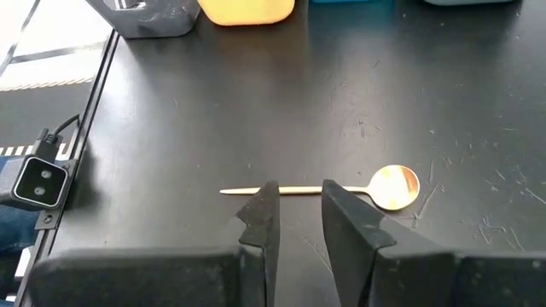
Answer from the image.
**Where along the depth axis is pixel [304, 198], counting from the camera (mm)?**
254 millimetres

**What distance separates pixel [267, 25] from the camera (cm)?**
36.9 centimetres

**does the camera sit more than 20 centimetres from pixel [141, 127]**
yes

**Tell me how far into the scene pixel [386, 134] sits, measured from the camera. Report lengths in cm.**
26.8 centimetres

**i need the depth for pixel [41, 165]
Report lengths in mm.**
278 millimetres

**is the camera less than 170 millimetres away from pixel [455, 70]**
no

